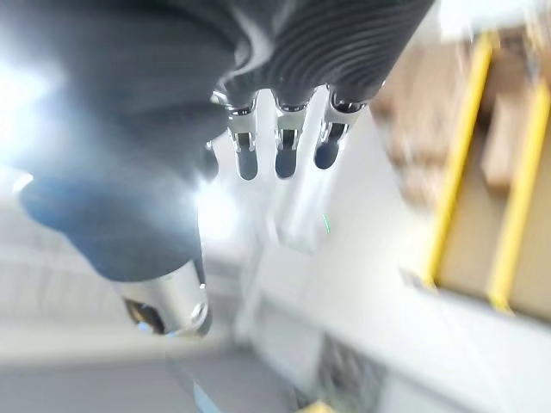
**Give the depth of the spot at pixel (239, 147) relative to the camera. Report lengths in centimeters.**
Roughly 13.3 cm

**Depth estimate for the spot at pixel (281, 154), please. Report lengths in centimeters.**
Roughly 18.6 cm

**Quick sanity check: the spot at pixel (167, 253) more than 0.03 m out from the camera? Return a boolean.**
True

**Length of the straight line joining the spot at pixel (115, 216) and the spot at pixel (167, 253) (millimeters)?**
Roughly 15 mm

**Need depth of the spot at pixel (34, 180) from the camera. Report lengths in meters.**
Roughly 0.045 m

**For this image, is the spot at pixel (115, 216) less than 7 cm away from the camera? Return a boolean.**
True

